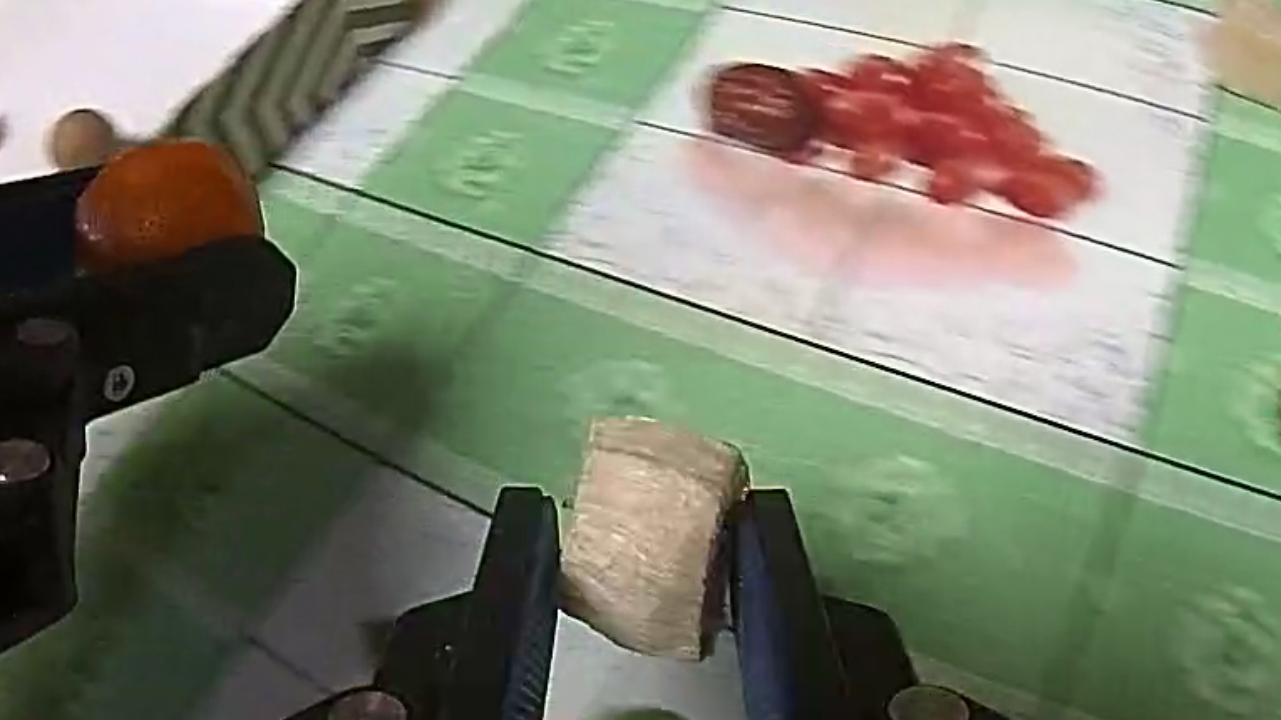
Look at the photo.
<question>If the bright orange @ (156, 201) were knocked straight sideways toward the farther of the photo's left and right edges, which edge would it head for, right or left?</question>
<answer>Right.</answer>
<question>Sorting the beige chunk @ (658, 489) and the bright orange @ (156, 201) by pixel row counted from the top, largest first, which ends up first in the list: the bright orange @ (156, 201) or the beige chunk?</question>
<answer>The beige chunk.</answer>
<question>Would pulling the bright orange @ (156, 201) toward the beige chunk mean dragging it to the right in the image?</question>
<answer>Yes.</answer>
